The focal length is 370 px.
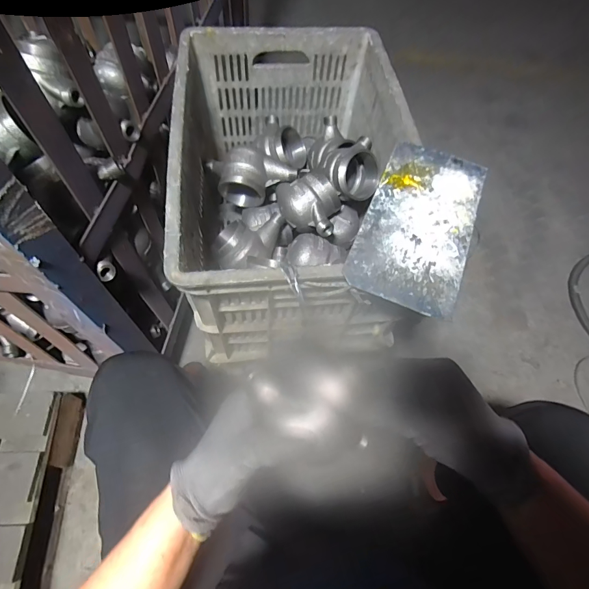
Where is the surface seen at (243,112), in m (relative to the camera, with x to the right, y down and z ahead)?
(-0.096, -0.343, 0.703)

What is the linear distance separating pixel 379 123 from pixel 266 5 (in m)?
1.35

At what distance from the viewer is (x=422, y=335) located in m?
0.89

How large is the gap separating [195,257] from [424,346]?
2.048ft

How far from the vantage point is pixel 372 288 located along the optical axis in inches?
14.91

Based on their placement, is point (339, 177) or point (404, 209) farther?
point (339, 177)

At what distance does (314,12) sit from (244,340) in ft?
5.30

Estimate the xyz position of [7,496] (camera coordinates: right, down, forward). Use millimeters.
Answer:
(-460, 324, 596)

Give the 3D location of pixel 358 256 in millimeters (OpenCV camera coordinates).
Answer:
(68, -40, 396)

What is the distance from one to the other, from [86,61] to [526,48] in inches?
64.89

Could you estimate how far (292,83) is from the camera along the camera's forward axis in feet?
2.18

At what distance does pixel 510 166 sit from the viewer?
1.18 metres

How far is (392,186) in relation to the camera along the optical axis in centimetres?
44.6

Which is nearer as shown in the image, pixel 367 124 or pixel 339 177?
pixel 339 177

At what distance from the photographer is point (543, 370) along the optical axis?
879mm

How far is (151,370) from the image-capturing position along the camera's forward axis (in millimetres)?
428

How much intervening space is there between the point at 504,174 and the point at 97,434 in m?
1.28

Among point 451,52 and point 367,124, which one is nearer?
point 367,124

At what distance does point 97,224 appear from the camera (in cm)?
46.3

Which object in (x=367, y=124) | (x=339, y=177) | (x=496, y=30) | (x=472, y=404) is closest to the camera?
(x=472, y=404)

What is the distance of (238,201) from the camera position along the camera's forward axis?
2.099 feet

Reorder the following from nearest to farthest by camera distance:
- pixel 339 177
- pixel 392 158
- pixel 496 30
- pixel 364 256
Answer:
pixel 364 256 → pixel 392 158 → pixel 339 177 → pixel 496 30

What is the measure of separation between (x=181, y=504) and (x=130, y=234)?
42.3 centimetres
